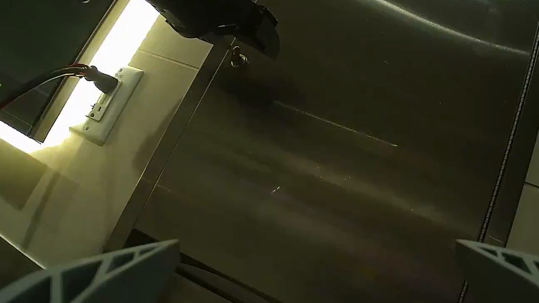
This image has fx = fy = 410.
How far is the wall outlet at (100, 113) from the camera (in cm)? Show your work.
True size ≈ 12.0 cm
Edges: (86, 139), (127, 66)
Size in the image = √((127 − 86)² + (139 − 66)²) = 84 px
Distance = focal length × true size / size in the image = 410 × 12.0 / 84 = 58.6 cm
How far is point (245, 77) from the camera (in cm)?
54.2
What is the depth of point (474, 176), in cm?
45.2
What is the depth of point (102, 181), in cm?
53.1
